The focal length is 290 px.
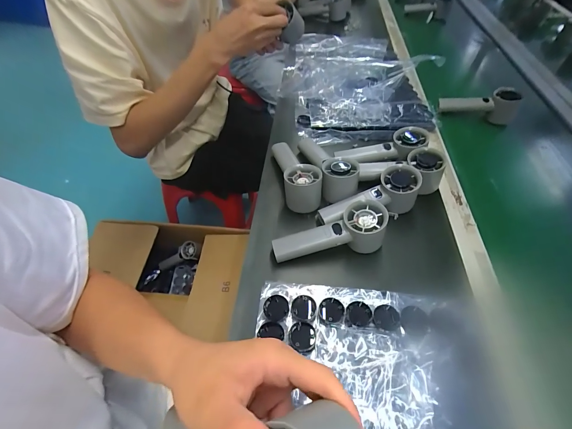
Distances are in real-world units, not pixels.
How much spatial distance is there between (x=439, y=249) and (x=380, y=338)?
0.27 metres

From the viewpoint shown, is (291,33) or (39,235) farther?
(291,33)

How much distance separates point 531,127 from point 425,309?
6.401 feet

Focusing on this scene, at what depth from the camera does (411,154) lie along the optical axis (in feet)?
1.56

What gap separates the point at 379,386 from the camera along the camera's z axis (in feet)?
0.98

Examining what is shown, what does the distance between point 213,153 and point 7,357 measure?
0.70m

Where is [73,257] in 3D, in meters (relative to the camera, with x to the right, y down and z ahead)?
(-0.230, 0.047, 0.316)

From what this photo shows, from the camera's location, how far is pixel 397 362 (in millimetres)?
309

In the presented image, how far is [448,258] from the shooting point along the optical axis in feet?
1.72

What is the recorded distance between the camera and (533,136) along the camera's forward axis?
5.641ft

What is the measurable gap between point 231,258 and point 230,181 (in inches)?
9.84

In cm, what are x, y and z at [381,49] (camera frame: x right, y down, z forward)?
(25.3, -43.9, 77.3)

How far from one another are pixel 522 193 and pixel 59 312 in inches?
94.31

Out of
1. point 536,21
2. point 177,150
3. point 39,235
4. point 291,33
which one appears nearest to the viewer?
point 39,235

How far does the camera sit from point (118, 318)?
0.954 ft

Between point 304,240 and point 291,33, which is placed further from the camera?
point 291,33

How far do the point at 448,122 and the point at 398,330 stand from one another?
55.8cm

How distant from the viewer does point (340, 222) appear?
1.322ft

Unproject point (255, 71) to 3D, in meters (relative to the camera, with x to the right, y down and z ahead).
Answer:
(-0.116, -0.542, 1.106)

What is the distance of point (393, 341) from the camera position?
0.32 m

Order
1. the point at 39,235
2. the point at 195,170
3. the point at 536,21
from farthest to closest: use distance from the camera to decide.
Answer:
the point at 536,21
the point at 195,170
the point at 39,235

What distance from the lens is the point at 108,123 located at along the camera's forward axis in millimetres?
535

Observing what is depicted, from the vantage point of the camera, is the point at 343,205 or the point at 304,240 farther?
the point at 343,205
